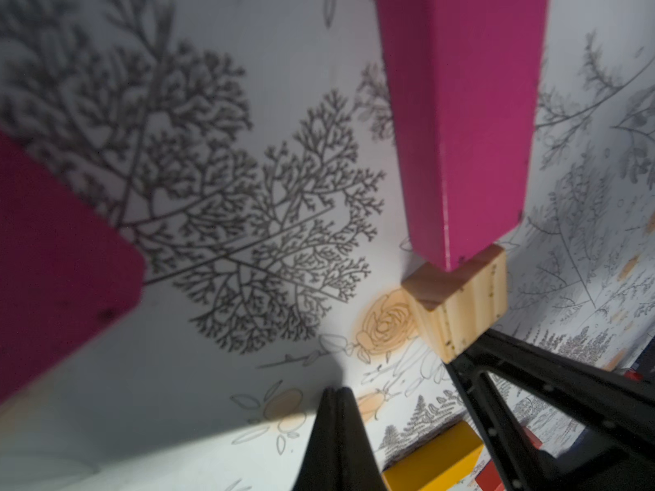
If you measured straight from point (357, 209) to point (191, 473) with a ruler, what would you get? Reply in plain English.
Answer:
Roughly 8.5 cm in a straight line.
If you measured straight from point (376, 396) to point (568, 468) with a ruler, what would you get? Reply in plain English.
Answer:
Roughly 6.5 cm in a straight line.
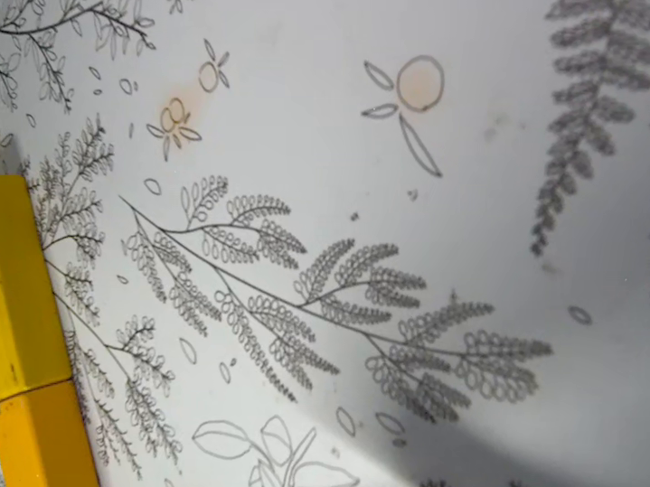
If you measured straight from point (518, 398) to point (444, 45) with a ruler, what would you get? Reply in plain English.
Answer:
Roughly 5.2 cm in a straight line.
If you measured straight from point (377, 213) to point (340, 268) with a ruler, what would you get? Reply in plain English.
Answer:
Roughly 1.3 cm in a straight line.
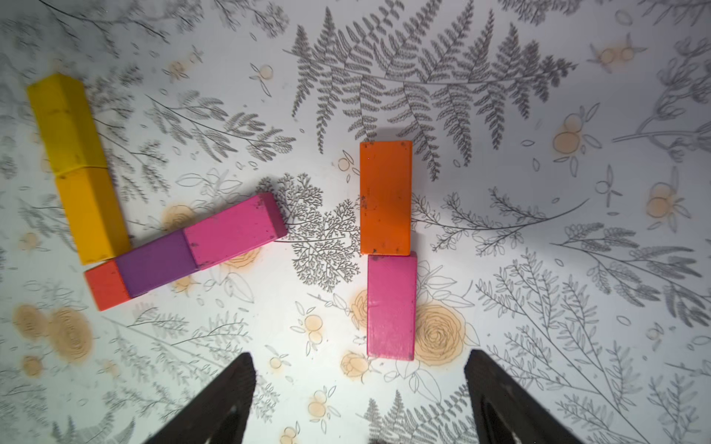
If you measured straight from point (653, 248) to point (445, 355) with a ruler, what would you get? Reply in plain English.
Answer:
Roughly 12.7 cm in a straight line.
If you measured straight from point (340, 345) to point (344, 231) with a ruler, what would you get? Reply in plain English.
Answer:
Roughly 7.3 cm in a straight line.
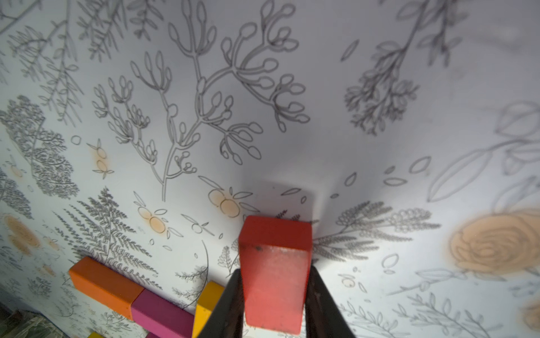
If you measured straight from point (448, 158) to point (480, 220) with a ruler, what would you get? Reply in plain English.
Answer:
Roughly 2.6 cm in a straight line.
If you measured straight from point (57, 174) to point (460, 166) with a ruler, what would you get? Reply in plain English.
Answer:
Roughly 20.9 cm in a straight line.
